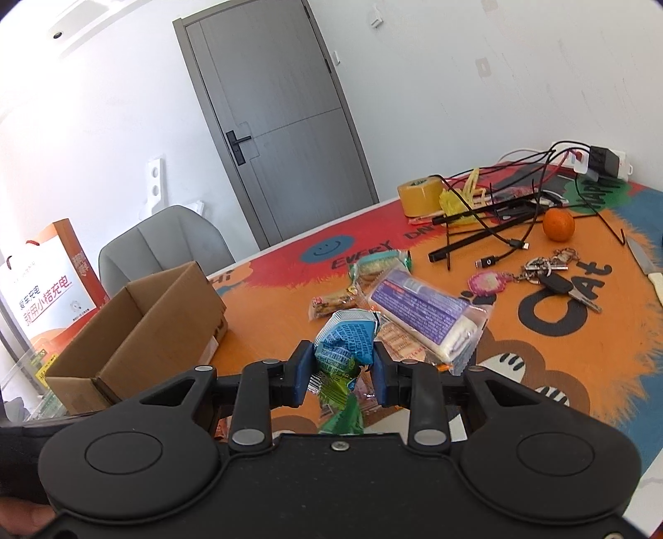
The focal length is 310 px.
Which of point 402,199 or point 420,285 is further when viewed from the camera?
point 402,199

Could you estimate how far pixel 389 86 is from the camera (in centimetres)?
116.5

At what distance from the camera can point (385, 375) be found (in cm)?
9.8

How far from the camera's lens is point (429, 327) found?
230mm

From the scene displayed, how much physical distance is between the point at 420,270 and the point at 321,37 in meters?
1.951

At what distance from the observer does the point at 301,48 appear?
5.189ft

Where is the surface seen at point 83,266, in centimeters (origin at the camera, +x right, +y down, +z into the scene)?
(-51.2, -1.4, 45.9)

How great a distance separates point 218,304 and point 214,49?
1.920 meters

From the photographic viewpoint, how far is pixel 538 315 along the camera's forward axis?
0.741 ft

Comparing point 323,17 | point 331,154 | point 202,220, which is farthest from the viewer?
point 331,154

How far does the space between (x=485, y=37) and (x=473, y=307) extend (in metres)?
0.751

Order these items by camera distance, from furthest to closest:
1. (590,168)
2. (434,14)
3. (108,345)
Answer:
(434,14), (590,168), (108,345)

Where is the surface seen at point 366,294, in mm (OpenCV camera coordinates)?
(26, 21, 314)

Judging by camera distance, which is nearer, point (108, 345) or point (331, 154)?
point (108, 345)

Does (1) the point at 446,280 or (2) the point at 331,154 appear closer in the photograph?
(1) the point at 446,280

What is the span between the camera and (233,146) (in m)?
1.728

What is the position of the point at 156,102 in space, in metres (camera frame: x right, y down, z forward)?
(-1.165, -1.075, 1.474)

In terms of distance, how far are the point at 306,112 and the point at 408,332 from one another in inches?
73.71

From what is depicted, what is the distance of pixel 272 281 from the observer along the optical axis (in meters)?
0.467

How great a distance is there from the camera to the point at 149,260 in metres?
0.912

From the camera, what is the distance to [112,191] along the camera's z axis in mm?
1585

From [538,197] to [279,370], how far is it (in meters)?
0.385

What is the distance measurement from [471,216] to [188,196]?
5.958 feet
